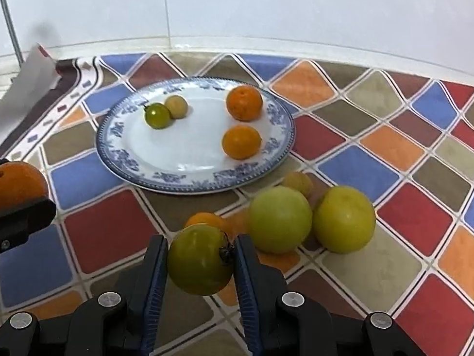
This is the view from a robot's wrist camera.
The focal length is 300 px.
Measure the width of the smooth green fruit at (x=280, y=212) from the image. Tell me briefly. Around 45 mm across.
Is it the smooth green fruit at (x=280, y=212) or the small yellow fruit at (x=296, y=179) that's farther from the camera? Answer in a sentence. The small yellow fruit sits farther back.
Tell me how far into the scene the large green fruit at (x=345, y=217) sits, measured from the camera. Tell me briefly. Depth: 186 mm.
